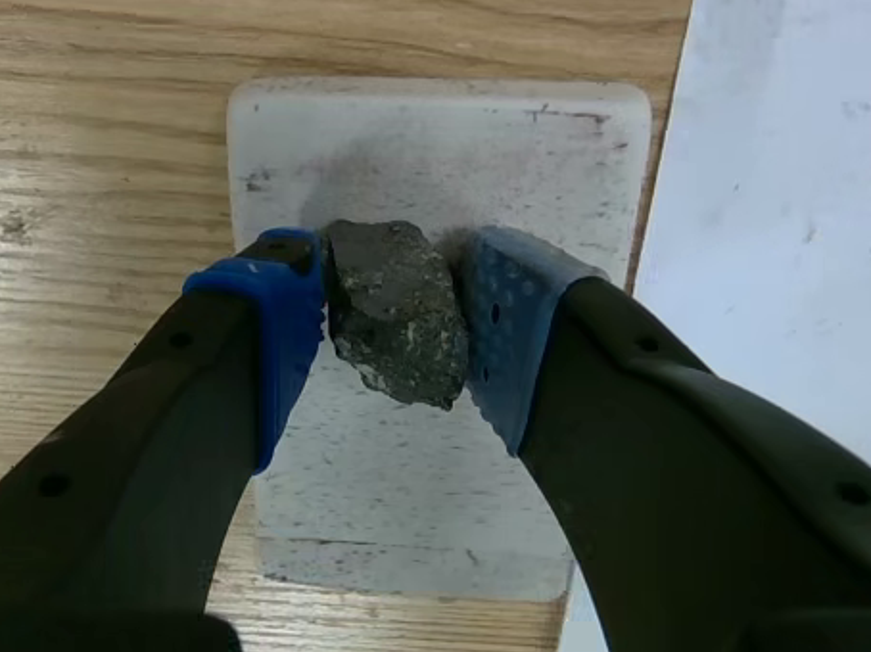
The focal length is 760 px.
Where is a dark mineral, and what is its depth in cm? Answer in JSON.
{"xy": [394, 315], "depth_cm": 12.0}
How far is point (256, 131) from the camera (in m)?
0.110
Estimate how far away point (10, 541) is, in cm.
7.0
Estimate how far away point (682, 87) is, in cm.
11.4
